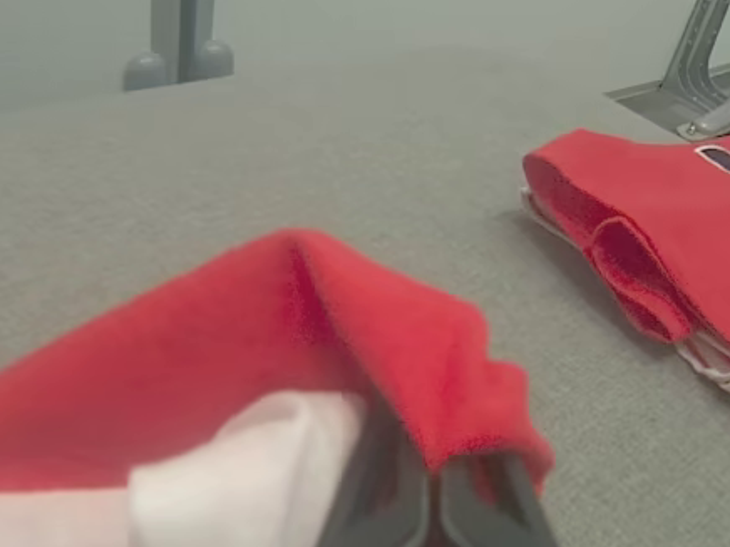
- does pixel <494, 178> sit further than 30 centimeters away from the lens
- yes
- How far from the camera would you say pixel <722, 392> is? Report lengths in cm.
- 30.6 centimeters, roughly.
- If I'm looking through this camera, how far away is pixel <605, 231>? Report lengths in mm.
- 323 millimeters, roughly.
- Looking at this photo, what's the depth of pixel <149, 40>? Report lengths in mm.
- Approximately 763 millimeters.
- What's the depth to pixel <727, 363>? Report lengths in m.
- 0.301 meters from the camera.
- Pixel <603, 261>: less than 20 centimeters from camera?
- no
